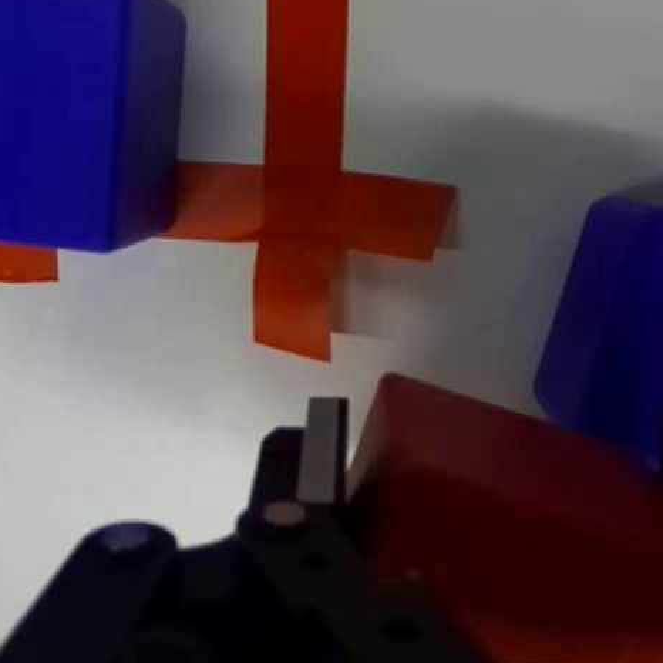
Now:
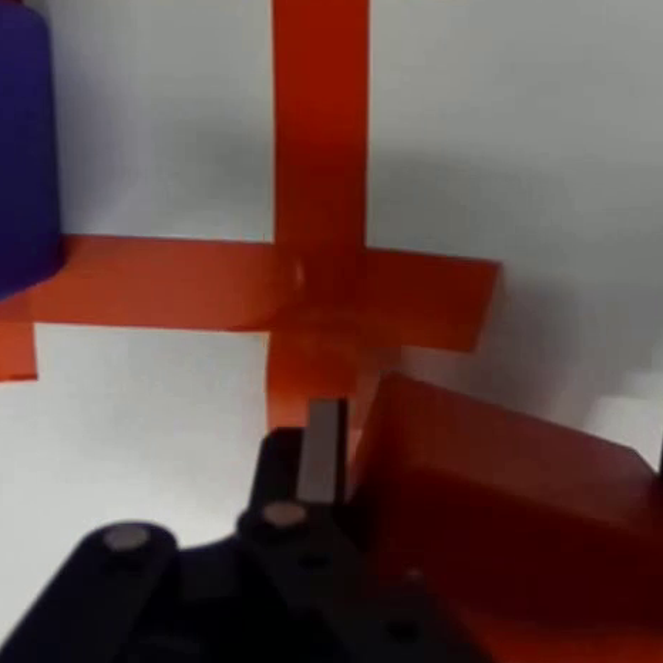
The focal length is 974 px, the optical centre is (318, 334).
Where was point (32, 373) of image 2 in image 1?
[53, 275]
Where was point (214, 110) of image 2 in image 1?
[214, 50]
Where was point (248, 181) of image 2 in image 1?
[242, 112]
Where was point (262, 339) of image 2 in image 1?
[250, 249]
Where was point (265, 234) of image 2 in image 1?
[256, 157]
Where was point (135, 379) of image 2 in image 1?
[142, 282]
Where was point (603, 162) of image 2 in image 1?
[546, 101]
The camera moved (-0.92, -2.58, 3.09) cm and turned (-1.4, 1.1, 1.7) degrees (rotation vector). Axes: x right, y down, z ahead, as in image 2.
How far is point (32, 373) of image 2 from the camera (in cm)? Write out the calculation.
Match in image 1: (53, 275)
Lens distortion: small
Without the rotation = (53, 275) rotated by (1.4, -1.1, -1.7) degrees = (30, 259)
Shift in y = 259 − 373 = -114 px
Pixels from centre = 259 − 334 = -75 px
Depth = (focal length × move down − pixels from centre × move ahead) / shift = (974 × (-2.58) − (-75) × 3.09) / (-114) = (-2512.92 − (-231.75)) / (-114) = -2281.17 / (-114) = 20.0 cm
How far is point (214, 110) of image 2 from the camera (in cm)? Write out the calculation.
Match in image 1: (214, 50)
Lens distortion: small
Without the rotation = (214, 50) rotated by (1.4, -1.1, -1.7) degrees = (185, 27)
Shift in y = 27 − 110 = -83 px
Pixels from centre = 27 − 334 = -307 px
Depth = (focal length × move down − pixels from centre × move ahead) / shift = (974 × (-2.58) − (-307) × 3.09) / (-83) = (-2512.92 − (-948.63)) / (-83) = -1564.29 / (-83) = 18.8 cm
